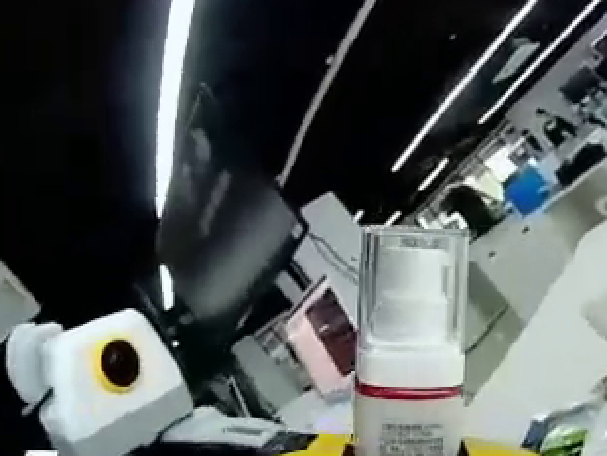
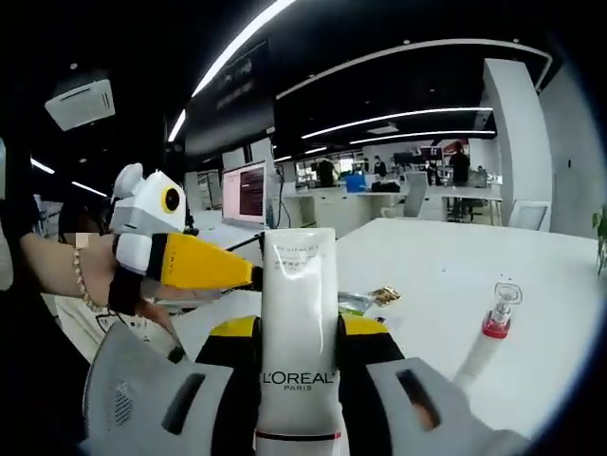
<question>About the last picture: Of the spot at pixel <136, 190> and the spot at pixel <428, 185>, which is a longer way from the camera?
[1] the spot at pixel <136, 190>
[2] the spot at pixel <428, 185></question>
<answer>2</answer>
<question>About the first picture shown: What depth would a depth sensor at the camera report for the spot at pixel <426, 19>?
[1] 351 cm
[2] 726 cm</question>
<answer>1</answer>
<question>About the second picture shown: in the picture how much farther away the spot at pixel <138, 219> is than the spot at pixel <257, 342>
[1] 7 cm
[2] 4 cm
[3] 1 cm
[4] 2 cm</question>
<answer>2</answer>
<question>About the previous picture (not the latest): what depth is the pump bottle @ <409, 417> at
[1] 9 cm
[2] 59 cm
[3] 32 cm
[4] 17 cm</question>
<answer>1</answer>
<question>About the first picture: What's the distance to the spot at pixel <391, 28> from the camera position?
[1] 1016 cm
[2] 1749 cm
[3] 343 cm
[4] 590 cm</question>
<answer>3</answer>
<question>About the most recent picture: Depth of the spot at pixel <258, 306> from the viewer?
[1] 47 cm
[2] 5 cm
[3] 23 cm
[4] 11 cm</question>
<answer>1</answer>
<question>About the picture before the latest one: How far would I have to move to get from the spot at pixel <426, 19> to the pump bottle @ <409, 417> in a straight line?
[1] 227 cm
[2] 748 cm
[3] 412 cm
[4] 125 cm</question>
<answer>3</answer>
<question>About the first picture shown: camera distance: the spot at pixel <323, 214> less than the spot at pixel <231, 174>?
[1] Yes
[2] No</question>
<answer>2</answer>
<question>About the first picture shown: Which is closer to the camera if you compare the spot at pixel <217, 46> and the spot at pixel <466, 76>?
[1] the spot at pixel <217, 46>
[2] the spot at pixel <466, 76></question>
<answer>1</answer>
